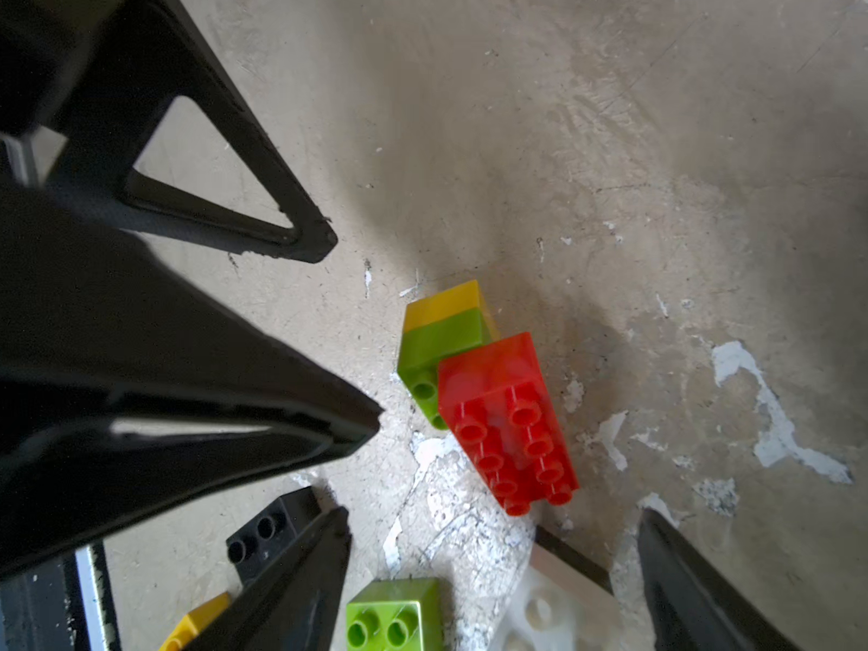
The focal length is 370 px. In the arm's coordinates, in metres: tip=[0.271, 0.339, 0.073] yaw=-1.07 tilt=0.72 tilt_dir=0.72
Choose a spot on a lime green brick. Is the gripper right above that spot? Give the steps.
Lime green brick: at (396, 611)
Spot straight below the gripper: (506, 503)
Error right in the picture ≈ -0.044 m
Error up in the picture ≈ -0.040 m
Picture right, in the arm's axes = (cos(yaw), sin(yaw)) = (cos(-1.07), sin(-1.07)) = (0.480, -0.877)
Picture up, in the arm's axes = (-sin(yaw), cos(yaw)) = (0.877, 0.480)
Move = error right × picture right + error up × picture up = -0.044 × (0.480, -0.877) + (-0.040) × (0.877, 0.480) = (-0.056, 0.019) m
New position = tip + move = (0.271, 0.339) + (-0.056, 0.019) = (0.215, 0.358) m
Length of the move = √((-0.056)² + 0.019²) = 0.059 m
Lined up (within 0.02 m)? 0.059 ≥ 0.02, so no
